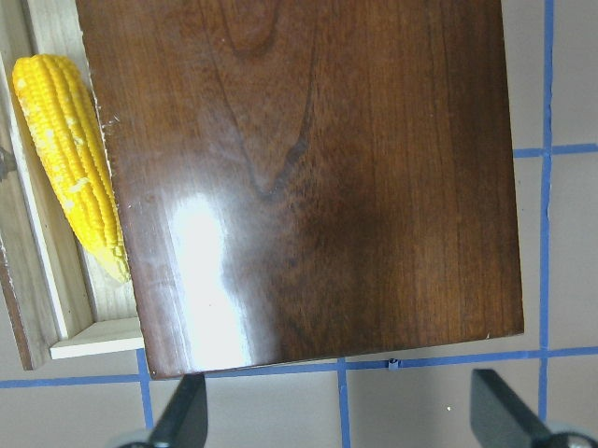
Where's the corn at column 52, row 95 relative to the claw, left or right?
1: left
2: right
1

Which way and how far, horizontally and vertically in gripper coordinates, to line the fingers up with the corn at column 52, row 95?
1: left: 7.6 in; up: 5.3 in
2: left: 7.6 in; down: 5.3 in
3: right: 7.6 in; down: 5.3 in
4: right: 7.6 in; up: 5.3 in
1

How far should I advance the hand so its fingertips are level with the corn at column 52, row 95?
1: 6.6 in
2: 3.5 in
1

